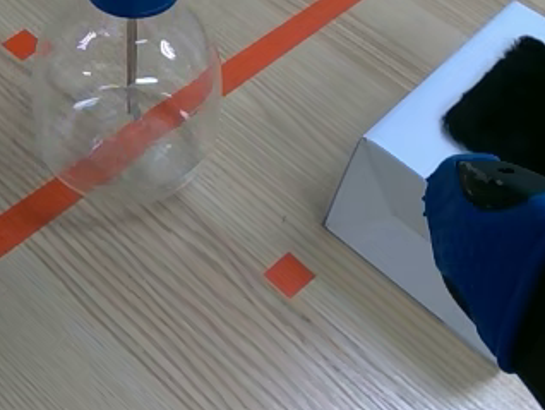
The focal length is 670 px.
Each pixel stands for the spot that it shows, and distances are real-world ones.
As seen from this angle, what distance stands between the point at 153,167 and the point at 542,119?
0.190 metres

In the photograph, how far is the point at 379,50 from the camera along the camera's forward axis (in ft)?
1.491

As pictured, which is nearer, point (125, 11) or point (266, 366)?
point (125, 11)

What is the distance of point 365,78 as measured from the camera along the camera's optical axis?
43.8 cm

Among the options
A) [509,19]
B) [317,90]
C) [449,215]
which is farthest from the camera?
[317,90]

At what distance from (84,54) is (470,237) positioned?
0.220 m

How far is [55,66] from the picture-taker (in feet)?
0.964

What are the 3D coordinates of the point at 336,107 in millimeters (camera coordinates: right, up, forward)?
(40, 61, 418)

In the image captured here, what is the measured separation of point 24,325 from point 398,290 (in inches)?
7.31

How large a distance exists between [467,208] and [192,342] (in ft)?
0.754

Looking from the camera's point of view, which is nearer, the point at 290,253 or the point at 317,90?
the point at 290,253

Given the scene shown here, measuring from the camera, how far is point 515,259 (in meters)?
0.099

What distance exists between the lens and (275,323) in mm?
332

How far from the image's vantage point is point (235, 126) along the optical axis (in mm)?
396

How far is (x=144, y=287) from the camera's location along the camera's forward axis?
33.0 centimetres

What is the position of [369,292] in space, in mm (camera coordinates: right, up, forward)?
(49, -44, 351)

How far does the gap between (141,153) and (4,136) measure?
9.9 centimetres

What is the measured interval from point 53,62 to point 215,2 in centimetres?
18.5

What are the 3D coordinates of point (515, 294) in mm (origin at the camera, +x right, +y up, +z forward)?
(35, -13, 99)

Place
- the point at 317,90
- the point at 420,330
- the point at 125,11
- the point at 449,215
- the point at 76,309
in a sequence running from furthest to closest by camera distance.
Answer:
the point at 317,90, the point at 420,330, the point at 76,309, the point at 125,11, the point at 449,215

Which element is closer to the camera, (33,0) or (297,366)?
(297,366)

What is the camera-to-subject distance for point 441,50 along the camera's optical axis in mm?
465

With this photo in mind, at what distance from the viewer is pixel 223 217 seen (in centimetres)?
36.0
